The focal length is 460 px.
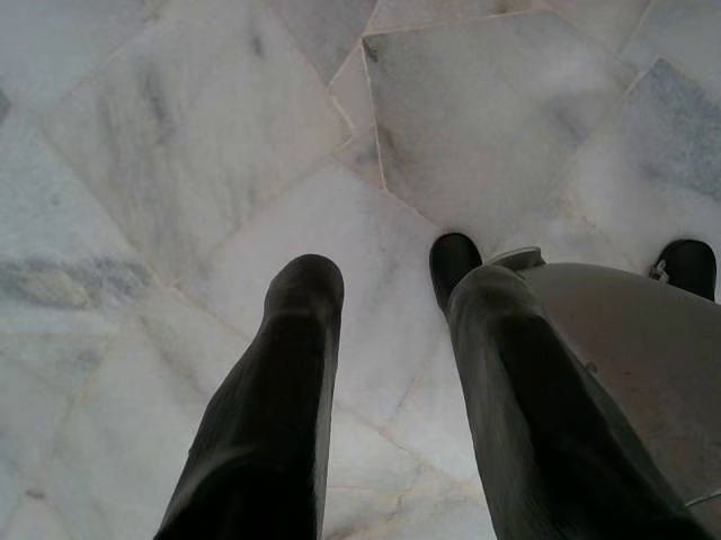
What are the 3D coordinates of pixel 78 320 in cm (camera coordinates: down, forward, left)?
(7.5, 70.7, 44.5)

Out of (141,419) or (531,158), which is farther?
(141,419)

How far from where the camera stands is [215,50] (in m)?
0.641

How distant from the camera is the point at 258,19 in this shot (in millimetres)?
629

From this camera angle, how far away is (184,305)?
68.4 centimetres

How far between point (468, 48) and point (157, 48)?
1.437 ft

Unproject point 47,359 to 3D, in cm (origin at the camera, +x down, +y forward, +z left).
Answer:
(13.8, 72.1, 50.1)

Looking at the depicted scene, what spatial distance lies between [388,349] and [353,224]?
185 millimetres

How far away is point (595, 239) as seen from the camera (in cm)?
61.2

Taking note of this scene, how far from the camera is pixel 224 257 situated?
0.670m

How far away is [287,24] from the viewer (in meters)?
0.625

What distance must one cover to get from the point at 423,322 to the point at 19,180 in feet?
2.128

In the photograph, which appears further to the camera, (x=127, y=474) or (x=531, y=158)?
(x=127, y=474)

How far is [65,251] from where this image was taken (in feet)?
2.292

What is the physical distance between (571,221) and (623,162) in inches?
3.93

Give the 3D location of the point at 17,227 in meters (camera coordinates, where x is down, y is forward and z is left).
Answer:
(-0.069, 0.705, 0.538)

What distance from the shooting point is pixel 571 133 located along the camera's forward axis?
0.602 meters

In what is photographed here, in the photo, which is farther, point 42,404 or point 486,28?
point 42,404

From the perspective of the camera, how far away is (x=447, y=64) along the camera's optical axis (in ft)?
1.998

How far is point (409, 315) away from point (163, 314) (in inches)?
14.52

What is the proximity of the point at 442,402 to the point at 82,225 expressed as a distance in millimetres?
599
